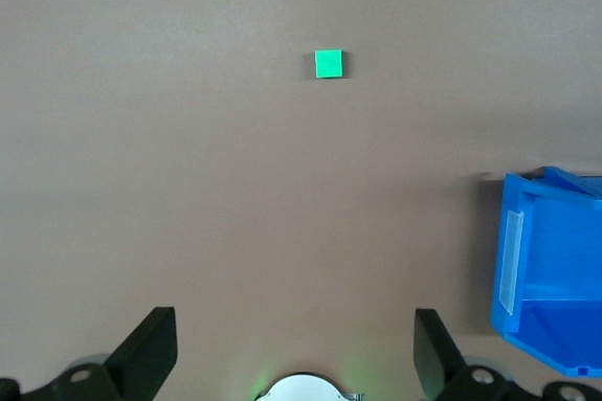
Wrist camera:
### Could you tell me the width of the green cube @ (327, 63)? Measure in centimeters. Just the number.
3.7

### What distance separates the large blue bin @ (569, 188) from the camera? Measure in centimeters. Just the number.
51.7

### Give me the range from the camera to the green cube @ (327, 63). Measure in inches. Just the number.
21.6

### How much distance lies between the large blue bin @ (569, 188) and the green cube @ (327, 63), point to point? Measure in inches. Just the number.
14.0

